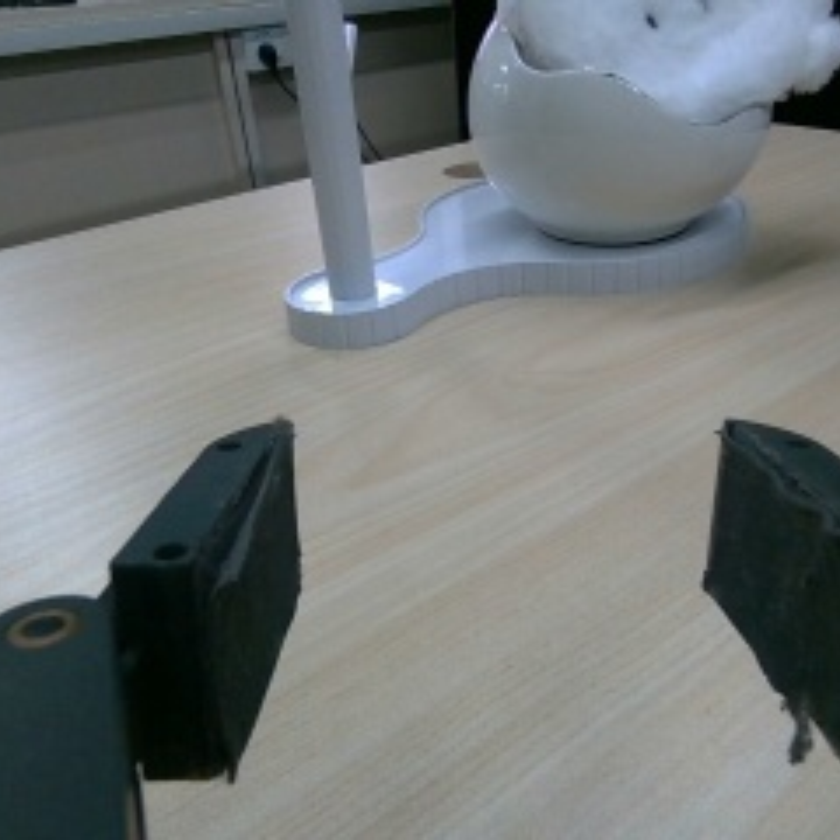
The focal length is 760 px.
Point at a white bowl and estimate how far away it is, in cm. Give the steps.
Pixel: (610, 169)
Endpoints: (470, 114), (728, 192)
Apparent span = √((728 - 470)² + (192 - 114)²) = 270 px
True span ≈ 11.7 cm
Distance from the camera = focal length · true span / apparent span = 760 · 11.7 / 270 = 32.9 cm
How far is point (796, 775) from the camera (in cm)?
13.7
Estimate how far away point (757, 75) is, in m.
0.306
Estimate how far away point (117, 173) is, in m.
1.410
